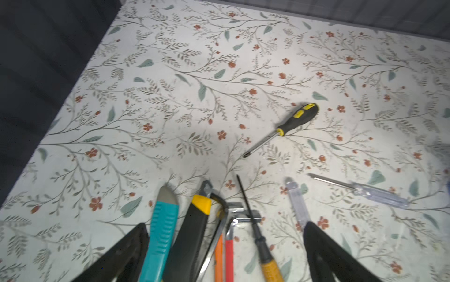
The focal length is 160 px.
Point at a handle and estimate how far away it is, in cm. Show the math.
Position in the image: (308, 111)
Endpoints: (279, 132), (317, 105)
Size in pixels = √((317 - 279)² + (132 - 105)²) = 47 px
Actual size ≈ 8.3 cm
Distance from the camera = focal length · actual size / size in pixels = 160 · 8.3 / 47 = 28.3 cm
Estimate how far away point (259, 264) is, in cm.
21.3
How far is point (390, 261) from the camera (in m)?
0.220
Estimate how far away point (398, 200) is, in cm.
23.8
